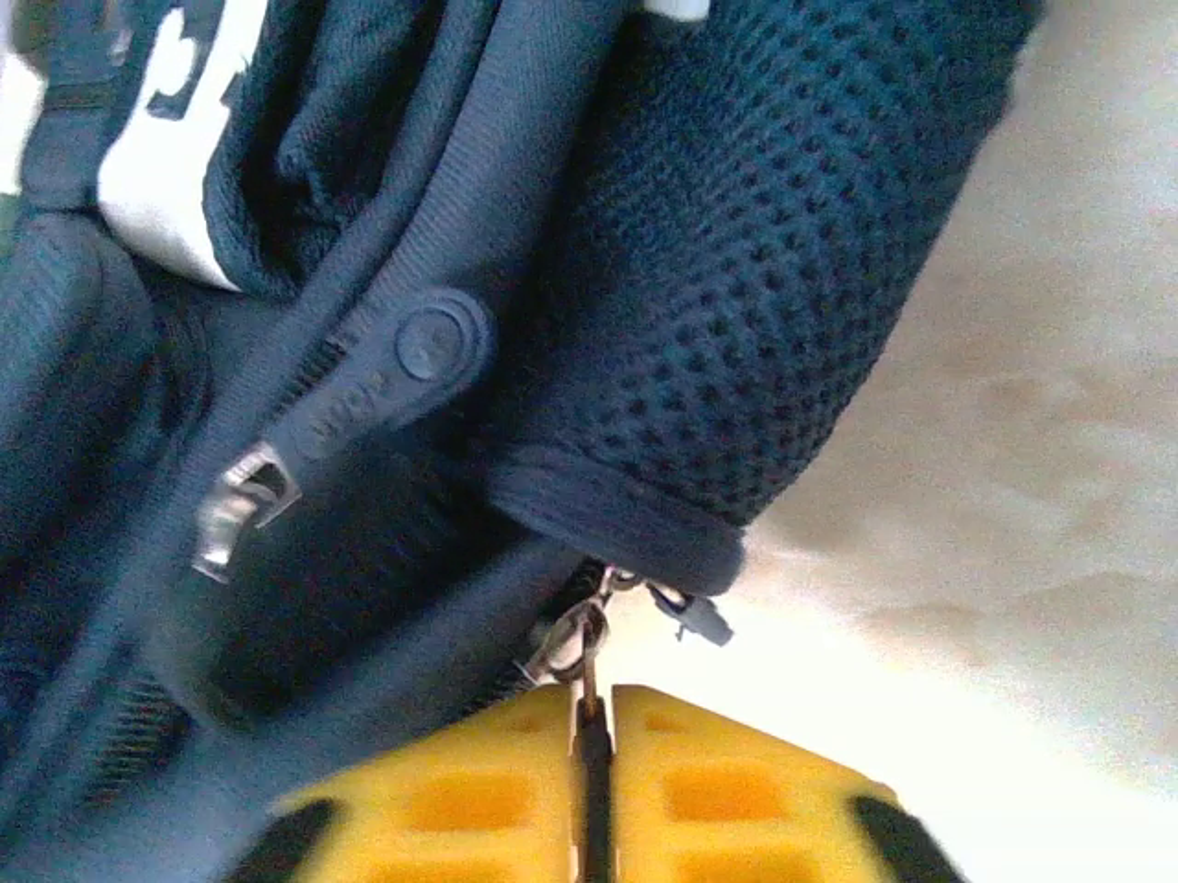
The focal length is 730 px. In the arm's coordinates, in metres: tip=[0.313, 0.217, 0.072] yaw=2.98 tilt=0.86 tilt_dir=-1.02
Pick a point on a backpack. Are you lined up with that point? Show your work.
Backpack: pixel (341, 436)
Where the gripper would land if it went straight down: (779, 668)
Gap right in the image ≈ -0.015 m
Gap up in the image ≈ 0.035 m
Image right, in the arm's axes = (cos(yaw), sin(yaw)) = (cos(2.98), sin(2.98)) = (-0.987, 0.161)
Image up, in the arm's axes = (-sin(yaw), cos(yaw)) = (-0.161, -0.987)
Move = gap right × image right + gap up × image up = -0.015 × (-0.987, 0.161) + 0.035 × (-0.161, -0.987) = (0.009, -0.037) m
New position = tip + move = (0.313, 0.217) + (0.009, -0.037) = (0.322, 0.180) m
Length of the move = √(0.009² + (-0.037)²) = 0.038 m
Lined up (within 0.02 m)? 0.038 ≥ 0.02, so no
